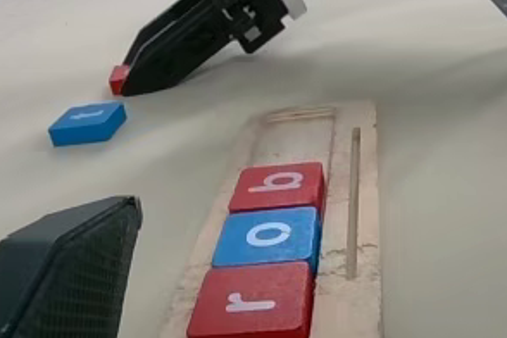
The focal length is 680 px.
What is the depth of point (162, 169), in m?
0.29
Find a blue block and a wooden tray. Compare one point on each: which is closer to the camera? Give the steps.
Blue block: pixel (259, 238), depth ≈ 21.4 cm
Wooden tray: pixel (335, 135), depth ≈ 29.2 cm
Compare the depths: 21.4 < 29.2
Closer to the camera: blue block
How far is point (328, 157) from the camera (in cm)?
27.5
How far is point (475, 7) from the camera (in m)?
0.45
